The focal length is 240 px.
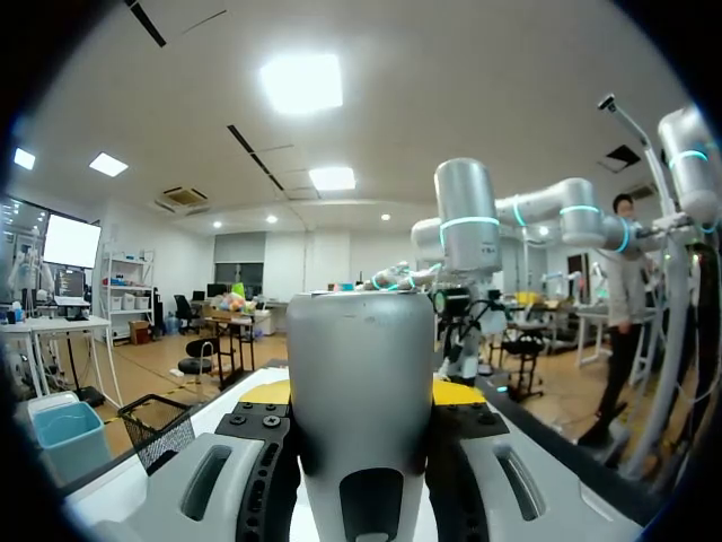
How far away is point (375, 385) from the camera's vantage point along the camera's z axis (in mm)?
65

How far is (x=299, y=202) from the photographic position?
386.4cm

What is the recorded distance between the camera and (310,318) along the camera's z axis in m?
0.069

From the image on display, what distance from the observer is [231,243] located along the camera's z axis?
4.960 m

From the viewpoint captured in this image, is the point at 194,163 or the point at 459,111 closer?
the point at 459,111

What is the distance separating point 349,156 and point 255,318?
212.4 centimetres

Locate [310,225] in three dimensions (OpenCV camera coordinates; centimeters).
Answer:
(-121.0, -116.8, 500.3)

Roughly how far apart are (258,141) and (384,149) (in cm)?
143.2

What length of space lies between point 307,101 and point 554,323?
15.300 ft

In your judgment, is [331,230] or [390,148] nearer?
[390,148]

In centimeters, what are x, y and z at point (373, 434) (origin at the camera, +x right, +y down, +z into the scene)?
(0.2, 4.9, 6.4)

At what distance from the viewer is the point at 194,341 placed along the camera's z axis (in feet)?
4.240

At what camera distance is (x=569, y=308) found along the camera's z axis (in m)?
3.003

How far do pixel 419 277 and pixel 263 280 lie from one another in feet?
13.904

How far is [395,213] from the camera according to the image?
14.543 feet

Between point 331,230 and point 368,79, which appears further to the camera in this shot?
point 331,230

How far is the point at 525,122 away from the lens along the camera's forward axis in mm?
1585

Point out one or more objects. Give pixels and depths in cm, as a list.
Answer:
- grey cylinder (361, 373): 6.5 cm
